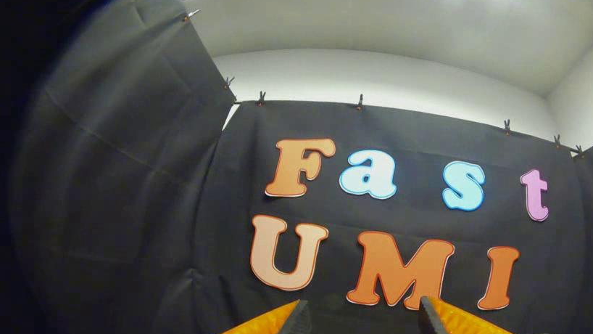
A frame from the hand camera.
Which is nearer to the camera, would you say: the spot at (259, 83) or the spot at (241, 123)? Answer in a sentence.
The spot at (241, 123) is the nearer one.
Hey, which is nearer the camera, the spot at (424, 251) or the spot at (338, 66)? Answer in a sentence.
The spot at (424, 251) is the nearer one.
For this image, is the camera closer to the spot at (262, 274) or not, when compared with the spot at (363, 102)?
yes
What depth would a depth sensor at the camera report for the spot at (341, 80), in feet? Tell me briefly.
About 6.0 feet.
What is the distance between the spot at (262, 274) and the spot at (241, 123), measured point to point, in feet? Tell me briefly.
Approximately 2.8 feet.
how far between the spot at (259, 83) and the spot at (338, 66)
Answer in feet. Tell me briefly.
About 2.5 feet apart.
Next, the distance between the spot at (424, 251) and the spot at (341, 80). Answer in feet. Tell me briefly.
Roughly 5.5 feet in a straight line.
